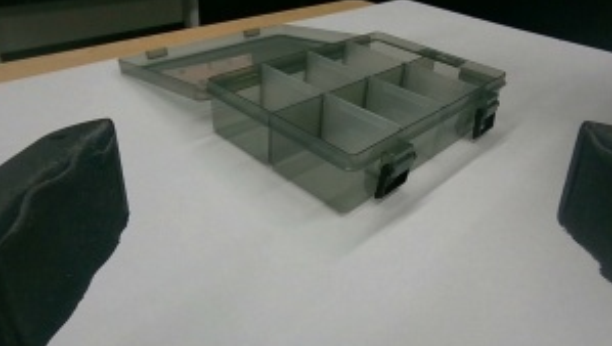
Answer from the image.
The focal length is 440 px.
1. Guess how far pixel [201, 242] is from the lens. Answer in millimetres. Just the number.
228
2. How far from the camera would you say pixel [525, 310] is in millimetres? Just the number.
203
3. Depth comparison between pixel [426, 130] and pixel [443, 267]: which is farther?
pixel [426, 130]
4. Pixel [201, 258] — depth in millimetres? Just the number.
218
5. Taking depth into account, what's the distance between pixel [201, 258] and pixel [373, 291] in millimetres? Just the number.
84
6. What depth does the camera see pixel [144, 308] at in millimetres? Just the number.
193
